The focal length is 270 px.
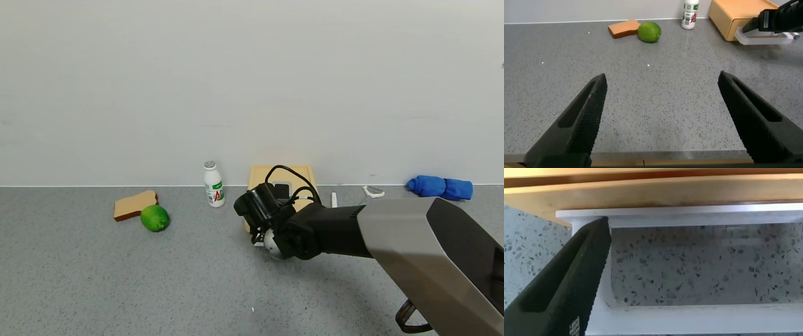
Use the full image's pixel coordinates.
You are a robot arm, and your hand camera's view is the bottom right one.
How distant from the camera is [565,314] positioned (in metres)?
0.08

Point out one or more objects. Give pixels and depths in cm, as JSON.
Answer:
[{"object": "white loop handle", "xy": [711, 320], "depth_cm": 12.7}]

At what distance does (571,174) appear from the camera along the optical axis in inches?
3.80

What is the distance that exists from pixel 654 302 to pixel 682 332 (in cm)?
3.9

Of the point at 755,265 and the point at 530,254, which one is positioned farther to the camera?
the point at 530,254

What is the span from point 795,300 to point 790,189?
8.4cm

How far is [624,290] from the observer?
0.17m

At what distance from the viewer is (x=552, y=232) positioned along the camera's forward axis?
0.18 m

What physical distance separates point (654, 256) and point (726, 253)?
0.144ft

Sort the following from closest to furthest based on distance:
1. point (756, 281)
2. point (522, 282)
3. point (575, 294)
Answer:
point (575, 294) < point (756, 281) < point (522, 282)

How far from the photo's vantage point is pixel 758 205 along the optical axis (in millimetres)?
109

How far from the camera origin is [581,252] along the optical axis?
99 mm

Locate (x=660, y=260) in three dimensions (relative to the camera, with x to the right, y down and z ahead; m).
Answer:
(0.005, 0.005, 0.167)

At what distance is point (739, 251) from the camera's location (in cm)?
16.0

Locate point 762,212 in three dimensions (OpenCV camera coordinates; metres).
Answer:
(0.047, -0.017, 0.111)

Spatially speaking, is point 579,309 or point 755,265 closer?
point 579,309

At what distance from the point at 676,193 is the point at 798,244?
0.316 feet

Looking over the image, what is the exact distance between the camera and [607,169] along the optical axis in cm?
9.4
